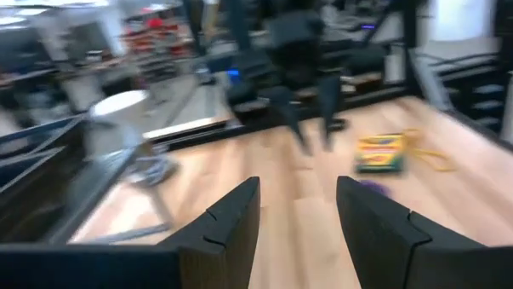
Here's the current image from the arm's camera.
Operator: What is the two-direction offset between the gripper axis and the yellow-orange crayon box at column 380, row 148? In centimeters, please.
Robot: 16.6 cm to the right; 11.7 cm down
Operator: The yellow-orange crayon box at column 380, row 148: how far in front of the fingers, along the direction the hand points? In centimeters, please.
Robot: 33.0 cm
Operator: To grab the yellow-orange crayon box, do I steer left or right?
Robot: right
